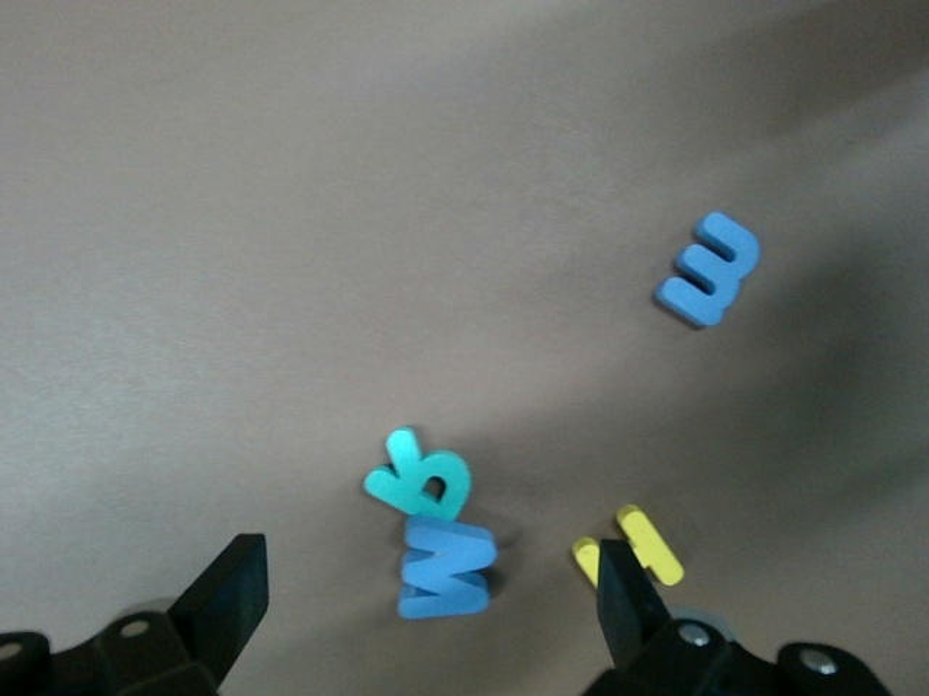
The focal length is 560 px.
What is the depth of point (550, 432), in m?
0.206
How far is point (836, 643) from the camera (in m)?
0.213
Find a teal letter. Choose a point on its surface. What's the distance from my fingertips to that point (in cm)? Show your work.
Where the fingertips would meet: pixel (433, 566), depth: about 16.4 cm
Teal letter: pixel (418, 479), depth: about 19.5 cm
Forward = object depth - fingertip depth = 19.5 - 16.4 = 3.1 cm
Right of the fingertips: about -0.7 cm
Down from the fingertips: about -1.9 cm
Distance = sqrt(forward^2 + right^2 + down^2) = sqrt(3.1^2 + (-0.7)^2 + (-1.9)^2) = 3.7 cm
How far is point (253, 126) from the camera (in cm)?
19.6
